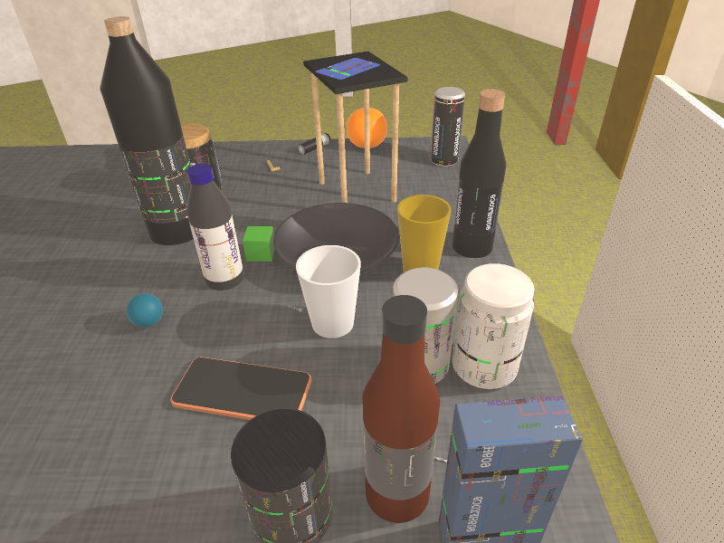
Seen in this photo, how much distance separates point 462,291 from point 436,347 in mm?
64

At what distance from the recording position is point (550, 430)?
35.2 centimetres

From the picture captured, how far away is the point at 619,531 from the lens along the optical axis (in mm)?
1076

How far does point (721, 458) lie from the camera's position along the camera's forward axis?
0.862 m

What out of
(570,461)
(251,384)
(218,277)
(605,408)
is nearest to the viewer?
(570,461)

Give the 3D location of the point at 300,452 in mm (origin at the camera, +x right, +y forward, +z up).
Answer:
(-48, 409, -139)

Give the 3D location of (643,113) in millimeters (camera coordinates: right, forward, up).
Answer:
(570, 1077, 319)

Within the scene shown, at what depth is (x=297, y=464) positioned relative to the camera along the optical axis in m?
0.401

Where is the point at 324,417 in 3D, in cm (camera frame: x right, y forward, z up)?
(-4.0, 56.5, -15.5)

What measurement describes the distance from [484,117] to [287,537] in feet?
1.682

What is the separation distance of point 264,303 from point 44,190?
54.0 centimetres

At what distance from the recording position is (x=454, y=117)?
931 millimetres

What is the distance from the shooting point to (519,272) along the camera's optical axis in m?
0.548

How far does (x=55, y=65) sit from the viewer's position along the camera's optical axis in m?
2.216

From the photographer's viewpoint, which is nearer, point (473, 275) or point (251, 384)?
point (473, 275)

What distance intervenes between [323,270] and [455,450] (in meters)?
0.328

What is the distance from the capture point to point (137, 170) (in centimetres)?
73.9

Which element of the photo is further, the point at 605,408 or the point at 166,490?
the point at 605,408

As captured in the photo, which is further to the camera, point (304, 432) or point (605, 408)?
point (605, 408)

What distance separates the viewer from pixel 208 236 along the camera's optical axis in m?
0.674

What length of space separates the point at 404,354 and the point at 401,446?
87 millimetres

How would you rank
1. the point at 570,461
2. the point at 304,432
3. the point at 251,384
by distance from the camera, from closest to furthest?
1. the point at 570,461
2. the point at 304,432
3. the point at 251,384

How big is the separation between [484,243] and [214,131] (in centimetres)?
217.8
